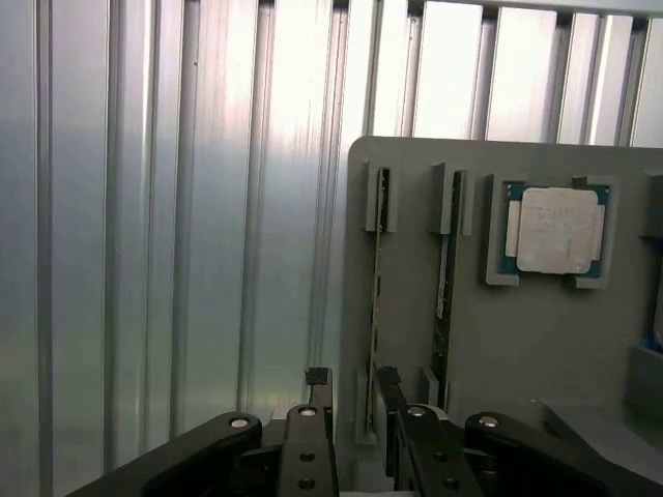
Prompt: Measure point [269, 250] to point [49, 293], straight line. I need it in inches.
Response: I get 5.2 inches.

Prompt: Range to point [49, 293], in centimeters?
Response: Roughly 23.4 centimeters.

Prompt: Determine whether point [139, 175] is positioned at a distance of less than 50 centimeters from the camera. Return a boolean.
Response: True

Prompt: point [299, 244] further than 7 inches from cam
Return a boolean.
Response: True

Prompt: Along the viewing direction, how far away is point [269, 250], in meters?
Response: Maybe 0.230 meters.

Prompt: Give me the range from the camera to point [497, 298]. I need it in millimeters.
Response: Roughly 222 millimeters.

